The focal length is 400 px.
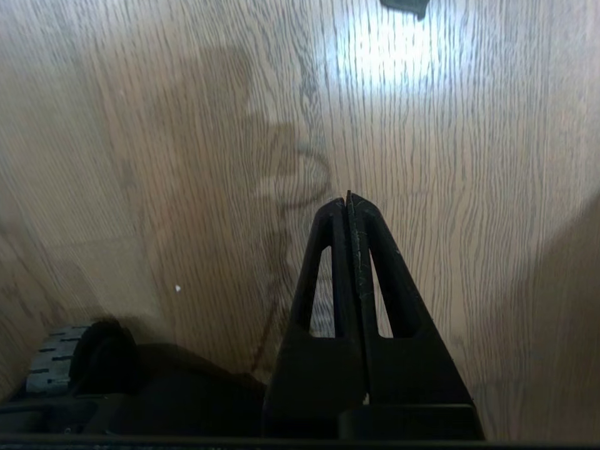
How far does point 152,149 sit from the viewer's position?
473mm

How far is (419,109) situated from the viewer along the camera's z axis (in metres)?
0.45

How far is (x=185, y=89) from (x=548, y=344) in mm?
594

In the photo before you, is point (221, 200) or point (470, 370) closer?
point (221, 200)

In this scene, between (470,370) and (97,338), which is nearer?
(97,338)

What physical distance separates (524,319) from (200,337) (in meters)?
0.45

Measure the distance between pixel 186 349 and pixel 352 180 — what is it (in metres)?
0.33

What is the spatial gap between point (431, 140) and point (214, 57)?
260 millimetres

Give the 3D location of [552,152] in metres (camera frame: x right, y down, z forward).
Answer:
(0.299, -0.087, 0.463)

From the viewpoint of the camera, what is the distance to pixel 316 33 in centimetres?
42.3

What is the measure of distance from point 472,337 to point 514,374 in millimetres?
101

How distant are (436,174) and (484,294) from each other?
0.19 metres

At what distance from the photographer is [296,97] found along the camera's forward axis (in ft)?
1.47

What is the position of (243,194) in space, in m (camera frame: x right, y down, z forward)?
(-0.070, -0.038, 0.490)

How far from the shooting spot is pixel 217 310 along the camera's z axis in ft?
1.80

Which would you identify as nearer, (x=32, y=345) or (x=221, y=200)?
(x=221, y=200)

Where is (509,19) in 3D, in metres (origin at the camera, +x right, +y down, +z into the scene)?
(0.221, -0.217, 0.412)

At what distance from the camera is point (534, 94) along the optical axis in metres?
0.44

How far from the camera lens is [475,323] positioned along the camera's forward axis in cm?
55.1

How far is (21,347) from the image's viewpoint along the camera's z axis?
0.58m

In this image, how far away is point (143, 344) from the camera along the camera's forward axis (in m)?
0.57
